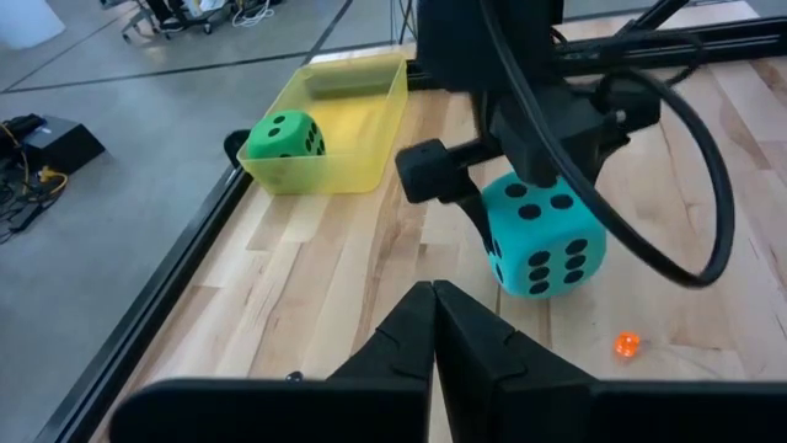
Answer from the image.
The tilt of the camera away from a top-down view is 45°.
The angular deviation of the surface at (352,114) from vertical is 89°.
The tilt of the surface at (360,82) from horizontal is 83°.
